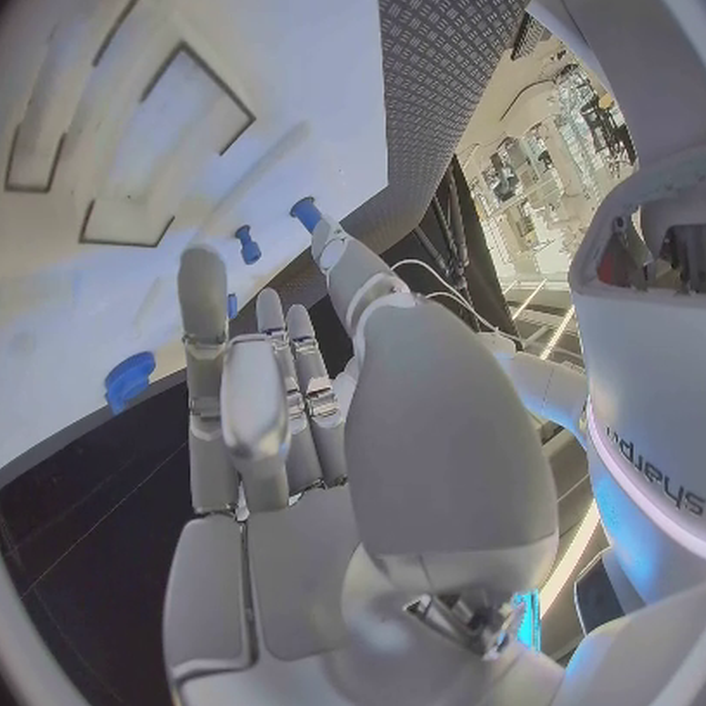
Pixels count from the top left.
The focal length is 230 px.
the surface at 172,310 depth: 17.0 centimetres
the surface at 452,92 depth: 13.0 centimetres
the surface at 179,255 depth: 12.4 centimetres
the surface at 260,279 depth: 26.2 centimetres
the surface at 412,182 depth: 28.3 centimetres
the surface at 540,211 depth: 242.4 centimetres
